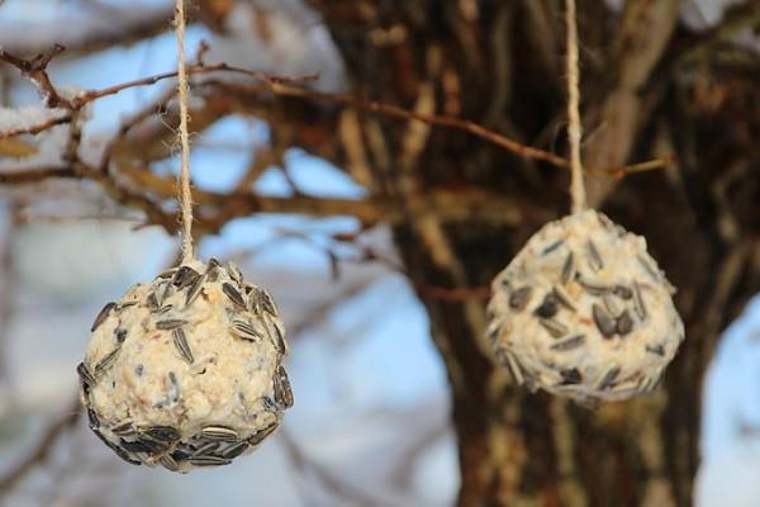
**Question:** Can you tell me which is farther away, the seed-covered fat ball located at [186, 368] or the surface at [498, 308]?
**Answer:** surface at [498, 308]

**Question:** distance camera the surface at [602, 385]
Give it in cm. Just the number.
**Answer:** 65

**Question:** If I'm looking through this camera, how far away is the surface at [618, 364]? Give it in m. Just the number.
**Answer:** 0.65

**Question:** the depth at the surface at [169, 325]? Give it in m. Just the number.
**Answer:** 0.59

